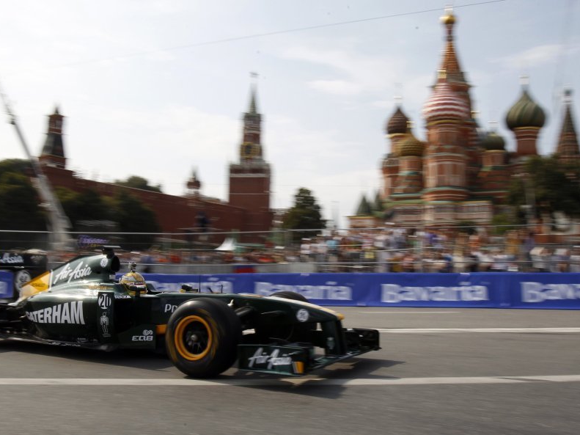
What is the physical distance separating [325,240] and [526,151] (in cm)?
6721

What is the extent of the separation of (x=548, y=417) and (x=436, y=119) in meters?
67.1

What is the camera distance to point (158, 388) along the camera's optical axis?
6200mm

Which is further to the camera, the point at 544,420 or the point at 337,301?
the point at 337,301

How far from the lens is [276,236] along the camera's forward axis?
1758 cm

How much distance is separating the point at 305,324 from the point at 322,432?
89.6 inches

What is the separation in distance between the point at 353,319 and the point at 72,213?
67.5 metres

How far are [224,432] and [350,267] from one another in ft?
39.4

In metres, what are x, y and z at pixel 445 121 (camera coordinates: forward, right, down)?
(69.53, 16.22, -10.03)

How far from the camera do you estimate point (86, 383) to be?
6424 millimetres

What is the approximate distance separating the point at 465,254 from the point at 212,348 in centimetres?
1092

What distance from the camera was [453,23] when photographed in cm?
7854

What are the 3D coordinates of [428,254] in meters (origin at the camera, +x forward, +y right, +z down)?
(16.11, 3.35, 0.89)

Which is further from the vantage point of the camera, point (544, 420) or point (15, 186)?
point (15, 186)

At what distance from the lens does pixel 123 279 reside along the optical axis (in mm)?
7677

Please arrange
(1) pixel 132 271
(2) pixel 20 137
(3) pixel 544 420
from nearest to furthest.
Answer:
(3) pixel 544 420, (1) pixel 132 271, (2) pixel 20 137

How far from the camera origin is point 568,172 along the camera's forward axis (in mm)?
66237

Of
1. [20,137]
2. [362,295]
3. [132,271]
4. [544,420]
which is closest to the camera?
[544,420]

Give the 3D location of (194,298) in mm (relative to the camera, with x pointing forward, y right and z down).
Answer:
(6999, -1018, 870)

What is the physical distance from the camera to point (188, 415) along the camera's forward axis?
17.2 feet

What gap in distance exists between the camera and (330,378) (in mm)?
6647

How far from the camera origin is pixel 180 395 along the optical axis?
5.90 m

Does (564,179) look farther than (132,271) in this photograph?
Yes
